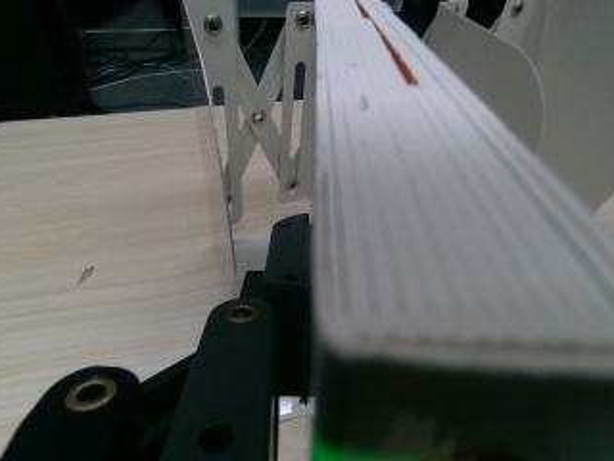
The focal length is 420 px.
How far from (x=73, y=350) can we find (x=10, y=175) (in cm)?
19.1

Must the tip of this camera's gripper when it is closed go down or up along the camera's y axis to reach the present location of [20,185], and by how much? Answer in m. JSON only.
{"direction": "up", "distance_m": 0.044}

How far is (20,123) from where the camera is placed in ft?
1.288

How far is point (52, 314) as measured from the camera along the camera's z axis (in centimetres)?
24.7

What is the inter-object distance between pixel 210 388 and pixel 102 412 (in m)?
0.016

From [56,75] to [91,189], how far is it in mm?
1215

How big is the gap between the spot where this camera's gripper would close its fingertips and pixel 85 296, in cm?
20.9

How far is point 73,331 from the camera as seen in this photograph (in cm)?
24.0

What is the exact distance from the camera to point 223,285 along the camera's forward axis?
0.898 ft

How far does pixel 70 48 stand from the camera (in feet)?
4.444

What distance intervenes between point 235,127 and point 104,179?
15.4 centimetres

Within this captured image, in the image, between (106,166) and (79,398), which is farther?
(106,166)

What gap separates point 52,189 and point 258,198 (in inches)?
6.41

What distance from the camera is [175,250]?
0.960ft

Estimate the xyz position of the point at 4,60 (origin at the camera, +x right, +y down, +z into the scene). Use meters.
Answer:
(-0.888, -0.500, 1.211)

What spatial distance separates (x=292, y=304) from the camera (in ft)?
0.294

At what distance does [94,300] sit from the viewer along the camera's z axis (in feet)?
0.843

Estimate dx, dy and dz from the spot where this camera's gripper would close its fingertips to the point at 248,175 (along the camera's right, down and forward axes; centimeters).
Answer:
(-6.0, -5.5, 25.1)

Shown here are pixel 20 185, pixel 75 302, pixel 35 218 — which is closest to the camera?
pixel 75 302

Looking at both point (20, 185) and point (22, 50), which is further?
point (22, 50)

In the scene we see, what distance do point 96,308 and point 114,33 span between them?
2.073 m

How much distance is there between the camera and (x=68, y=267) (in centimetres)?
27.3

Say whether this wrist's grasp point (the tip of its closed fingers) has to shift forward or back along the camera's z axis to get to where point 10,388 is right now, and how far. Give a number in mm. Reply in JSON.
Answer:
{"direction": "forward", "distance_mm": 100}

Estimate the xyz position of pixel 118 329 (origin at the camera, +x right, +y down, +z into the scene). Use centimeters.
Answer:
(-11.1, 5.8, 24.4)

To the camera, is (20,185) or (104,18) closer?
(20,185)

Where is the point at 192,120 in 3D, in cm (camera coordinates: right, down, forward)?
(-11.6, -11.3, 42.5)

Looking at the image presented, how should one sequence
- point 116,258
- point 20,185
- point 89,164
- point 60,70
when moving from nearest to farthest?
1. point 116,258
2. point 20,185
3. point 89,164
4. point 60,70
